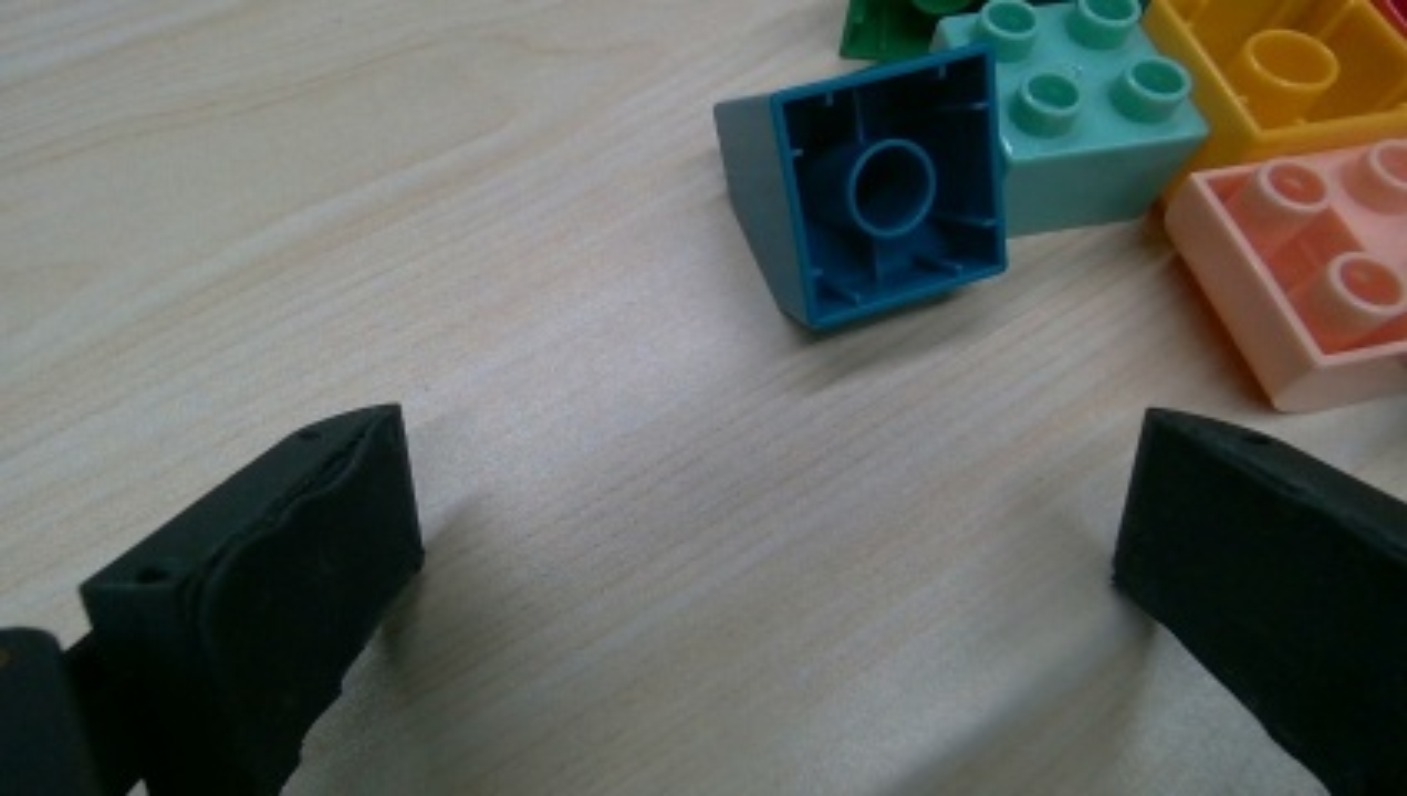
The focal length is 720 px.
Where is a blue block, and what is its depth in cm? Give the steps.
Location: (857, 150)
Edge pixels: (740, 223), (995, 165)
Apparent size = sqrt((995 - 740)^2 + (223 - 165)^2) = 262 px
Actual size ≈ 3.8 cm
Depth = focal length * actual size / apparent size = 720 * 3.8 / 262 = 10.4 cm
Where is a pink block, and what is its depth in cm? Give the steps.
Location: (1285, 227)
Edge pixels: (1282, 161), (1324, 407)
Apparent size = sqrt((1324 - 1282)^2 + (407 - 161)^2) = 250 px
Actual size ≈ 3.3 cm
Depth = focal length * actual size / apparent size = 720 * 3.3 / 250 = 9.5 cm
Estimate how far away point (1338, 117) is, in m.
0.111
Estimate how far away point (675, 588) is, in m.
0.094
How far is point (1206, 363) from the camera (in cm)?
10.8
